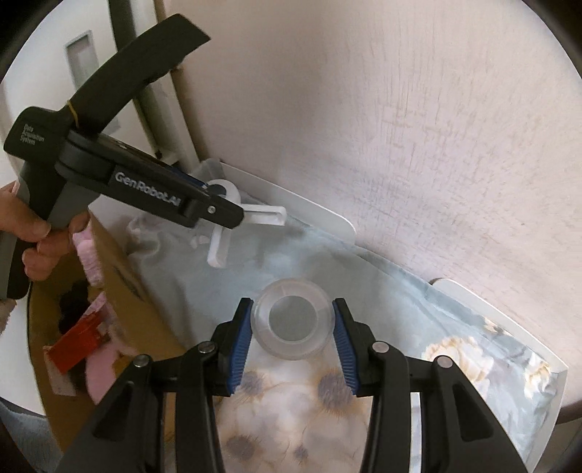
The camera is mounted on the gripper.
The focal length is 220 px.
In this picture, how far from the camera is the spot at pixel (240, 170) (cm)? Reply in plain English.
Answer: It's roughly 36.0 centimetres from the lens.
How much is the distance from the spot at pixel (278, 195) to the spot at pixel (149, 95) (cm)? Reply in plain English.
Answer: approx 34.0 centimetres
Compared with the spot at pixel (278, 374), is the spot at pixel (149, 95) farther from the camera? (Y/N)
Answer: Y
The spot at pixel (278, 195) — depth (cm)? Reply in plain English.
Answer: 34.1 centimetres.
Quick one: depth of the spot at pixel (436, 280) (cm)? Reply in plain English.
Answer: I'd say 24.8 centimetres.
